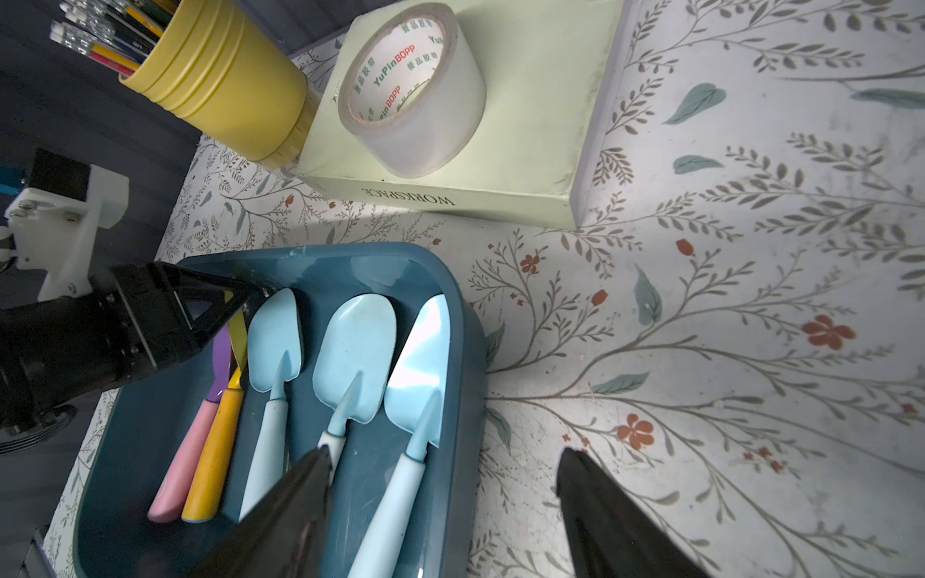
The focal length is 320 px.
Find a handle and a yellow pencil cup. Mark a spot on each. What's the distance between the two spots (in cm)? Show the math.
Handle: at (377, 557), depth ~ 18.9 cm
Yellow pencil cup: at (217, 73), depth ~ 27.3 cm
Gap in the image plane ~ 35.0 cm
Depth gap = 27.3 - 18.9 = 8.4 cm
Straight-line distance = sqrt(gap in the image plane**2 + depth gap**2) = sqrt(35.0**2 + 8.4**2) = 36.0 cm
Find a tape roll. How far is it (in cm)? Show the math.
Location: (406, 87)
Edges: (369, 39), (469, 138)
Span in pixels = sqrt((469 - 369)**2 + (138 - 39)**2) = 141 px
Physical span ~ 10.4 cm
Distance = focal length * physical span / span in pixels = 320 * 10.4 / 141 = 23.6 cm
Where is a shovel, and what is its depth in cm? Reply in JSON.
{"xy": [416, 388], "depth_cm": 21.8}
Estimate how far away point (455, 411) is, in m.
0.140
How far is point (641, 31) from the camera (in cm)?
22.8
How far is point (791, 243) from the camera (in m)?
0.156
